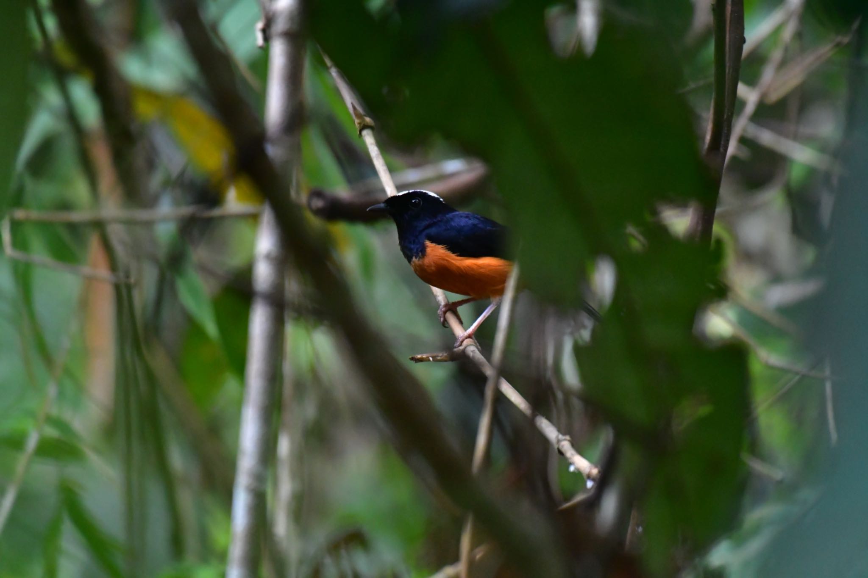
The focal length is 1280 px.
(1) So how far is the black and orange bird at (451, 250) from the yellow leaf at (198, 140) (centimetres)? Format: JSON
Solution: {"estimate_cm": 18.9}
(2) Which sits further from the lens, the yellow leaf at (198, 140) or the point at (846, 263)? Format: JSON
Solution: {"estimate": "yellow leaf at (198, 140)"}
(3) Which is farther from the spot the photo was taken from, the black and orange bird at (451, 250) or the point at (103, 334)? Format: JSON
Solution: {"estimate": "point at (103, 334)"}
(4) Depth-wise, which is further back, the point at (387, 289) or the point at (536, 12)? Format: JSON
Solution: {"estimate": "point at (387, 289)"}
